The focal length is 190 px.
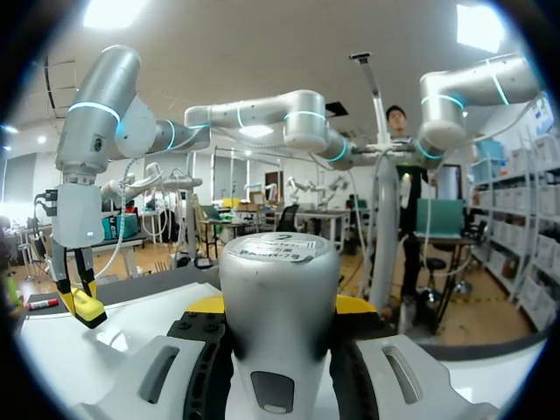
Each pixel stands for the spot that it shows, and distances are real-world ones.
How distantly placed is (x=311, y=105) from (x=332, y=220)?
253.0 cm

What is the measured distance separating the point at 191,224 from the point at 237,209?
2458mm

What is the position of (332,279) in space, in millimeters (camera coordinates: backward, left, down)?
(-71, -19, 26)

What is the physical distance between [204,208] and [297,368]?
2.514 metres

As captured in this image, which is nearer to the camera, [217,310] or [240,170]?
[217,310]

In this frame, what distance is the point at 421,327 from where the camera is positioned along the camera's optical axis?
621 millimetres

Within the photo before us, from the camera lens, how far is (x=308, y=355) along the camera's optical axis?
6.8cm

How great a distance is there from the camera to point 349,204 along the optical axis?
14.296ft

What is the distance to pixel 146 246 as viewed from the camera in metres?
3.244

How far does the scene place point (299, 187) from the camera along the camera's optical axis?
12.024ft

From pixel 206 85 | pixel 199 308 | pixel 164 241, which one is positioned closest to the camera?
pixel 199 308

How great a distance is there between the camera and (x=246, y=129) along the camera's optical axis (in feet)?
12.446

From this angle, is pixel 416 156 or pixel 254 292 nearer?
pixel 254 292

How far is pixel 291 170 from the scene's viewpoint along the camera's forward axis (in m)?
5.228

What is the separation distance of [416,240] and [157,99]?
364.0cm

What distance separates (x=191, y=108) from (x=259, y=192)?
12.631 ft

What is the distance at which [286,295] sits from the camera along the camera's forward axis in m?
0.062

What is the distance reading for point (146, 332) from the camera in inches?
8.05

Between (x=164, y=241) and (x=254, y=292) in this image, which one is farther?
(x=164, y=241)

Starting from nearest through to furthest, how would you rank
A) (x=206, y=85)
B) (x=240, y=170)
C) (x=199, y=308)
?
(x=199, y=308), (x=206, y=85), (x=240, y=170)

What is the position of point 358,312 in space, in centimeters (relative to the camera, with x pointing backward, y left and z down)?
(-8.1, -3.8, 5.0)

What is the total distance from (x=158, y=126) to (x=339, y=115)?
11.486 feet

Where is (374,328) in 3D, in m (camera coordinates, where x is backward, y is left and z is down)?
(-0.066, -0.041, 0.051)
